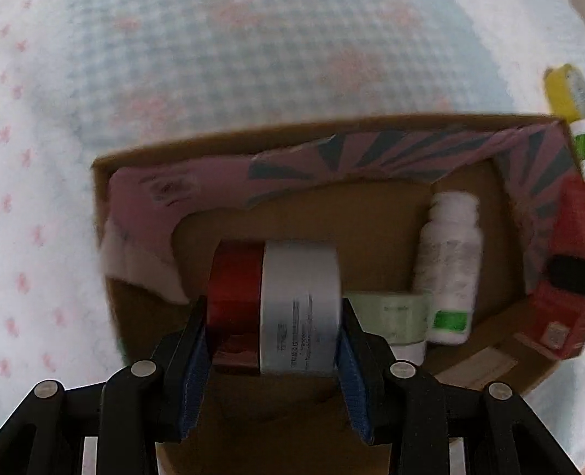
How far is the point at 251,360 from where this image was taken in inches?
4.16

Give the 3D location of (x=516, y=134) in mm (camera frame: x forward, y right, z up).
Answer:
(184, 154, 68)

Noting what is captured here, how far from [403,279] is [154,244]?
169 millimetres

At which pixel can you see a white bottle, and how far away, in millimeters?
(449,264), 206 millimeters

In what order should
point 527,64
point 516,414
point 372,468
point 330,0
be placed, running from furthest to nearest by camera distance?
point 527,64
point 330,0
point 372,468
point 516,414

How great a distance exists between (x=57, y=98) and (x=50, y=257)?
119 mm

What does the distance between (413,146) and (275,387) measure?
0.561ft

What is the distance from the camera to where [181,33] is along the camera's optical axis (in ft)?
0.70

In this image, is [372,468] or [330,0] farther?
[330,0]

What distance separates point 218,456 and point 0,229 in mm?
211

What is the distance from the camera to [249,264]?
0.11 metres

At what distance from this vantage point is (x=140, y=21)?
20.8 cm

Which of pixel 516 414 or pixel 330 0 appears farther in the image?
pixel 330 0

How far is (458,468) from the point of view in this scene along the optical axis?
0.765ft

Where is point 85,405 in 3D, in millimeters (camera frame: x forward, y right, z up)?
(65, -51, -43)

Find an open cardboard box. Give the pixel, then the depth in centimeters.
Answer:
[143, 160], 11.8 centimeters

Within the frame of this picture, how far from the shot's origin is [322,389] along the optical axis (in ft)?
0.70

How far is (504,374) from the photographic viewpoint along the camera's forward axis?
16.8 centimetres

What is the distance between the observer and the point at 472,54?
0.28 metres
